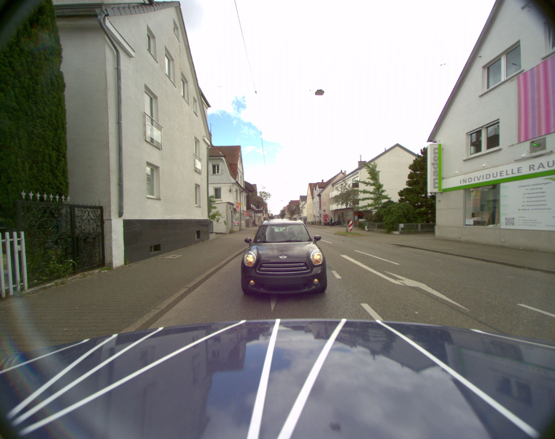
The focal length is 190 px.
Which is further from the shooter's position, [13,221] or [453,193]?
[453,193]

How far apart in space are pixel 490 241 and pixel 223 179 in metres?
22.8

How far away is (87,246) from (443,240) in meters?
17.3

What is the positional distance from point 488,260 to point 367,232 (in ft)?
45.6

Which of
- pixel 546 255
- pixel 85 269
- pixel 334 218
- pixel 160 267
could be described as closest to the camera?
pixel 85 269

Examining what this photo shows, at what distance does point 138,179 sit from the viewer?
6.99 meters

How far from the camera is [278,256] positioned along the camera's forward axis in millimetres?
3889

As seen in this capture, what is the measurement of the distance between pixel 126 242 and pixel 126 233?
290 mm

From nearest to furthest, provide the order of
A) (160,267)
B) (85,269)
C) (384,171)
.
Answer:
1. (85,269)
2. (160,267)
3. (384,171)

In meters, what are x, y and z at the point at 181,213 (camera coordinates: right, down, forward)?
(-5.08, -0.42, 10.24)

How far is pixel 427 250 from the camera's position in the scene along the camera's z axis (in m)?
9.92

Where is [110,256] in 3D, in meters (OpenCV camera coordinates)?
(-4.99, 1.02, 5.77)

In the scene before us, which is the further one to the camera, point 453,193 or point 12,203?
point 453,193

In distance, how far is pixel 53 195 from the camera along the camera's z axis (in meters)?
4.62

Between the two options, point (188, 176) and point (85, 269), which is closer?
point (85, 269)

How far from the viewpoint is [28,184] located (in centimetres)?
423

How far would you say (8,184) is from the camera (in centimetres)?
402

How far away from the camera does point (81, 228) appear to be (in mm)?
5496

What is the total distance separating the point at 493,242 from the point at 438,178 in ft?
15.5

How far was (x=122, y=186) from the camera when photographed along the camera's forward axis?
6.28 m

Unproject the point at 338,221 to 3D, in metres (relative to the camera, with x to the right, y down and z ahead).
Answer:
(12.13, -0.02, 39.72)

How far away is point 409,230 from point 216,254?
1681 cm

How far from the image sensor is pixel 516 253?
27.2ft
